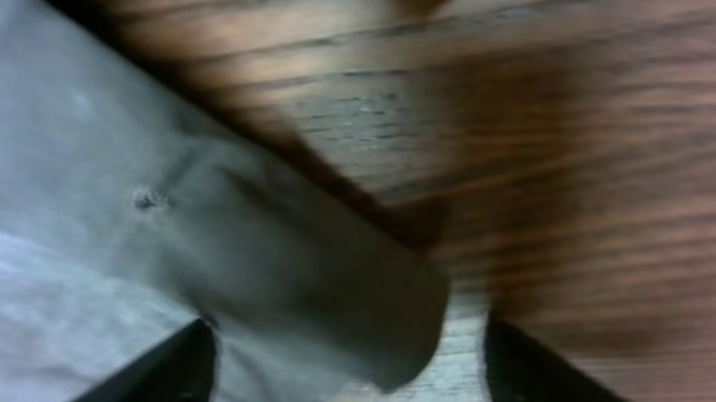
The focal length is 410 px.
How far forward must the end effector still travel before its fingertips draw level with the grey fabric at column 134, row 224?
Around 2.0 cm
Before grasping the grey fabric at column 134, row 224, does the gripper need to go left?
Yes
